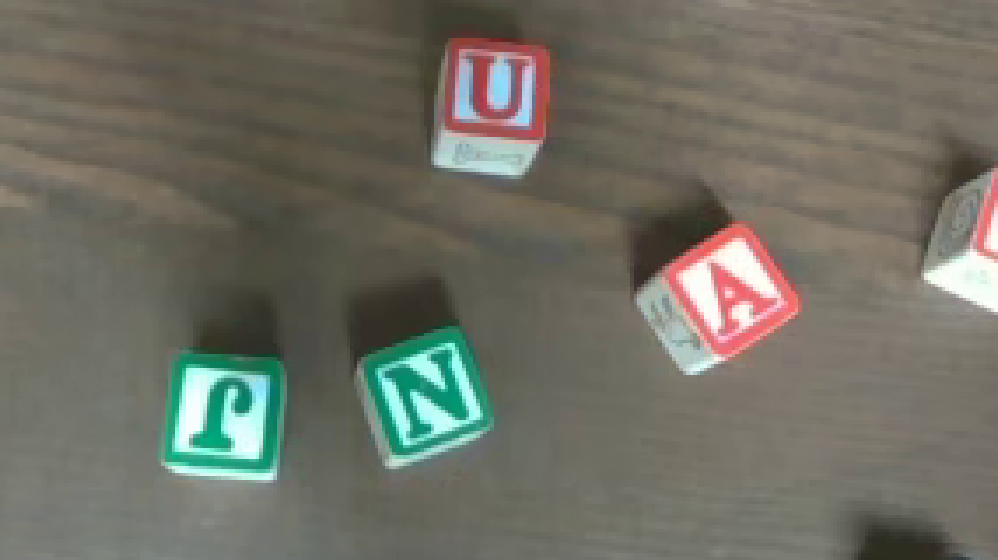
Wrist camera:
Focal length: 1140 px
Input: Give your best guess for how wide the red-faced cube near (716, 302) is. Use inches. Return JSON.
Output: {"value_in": 1.5}
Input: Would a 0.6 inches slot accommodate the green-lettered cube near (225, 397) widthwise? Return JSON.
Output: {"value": false}
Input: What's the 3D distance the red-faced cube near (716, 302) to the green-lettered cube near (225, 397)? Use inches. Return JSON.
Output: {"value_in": 5.4}
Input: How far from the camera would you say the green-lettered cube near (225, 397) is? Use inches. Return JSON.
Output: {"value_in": 11.9}
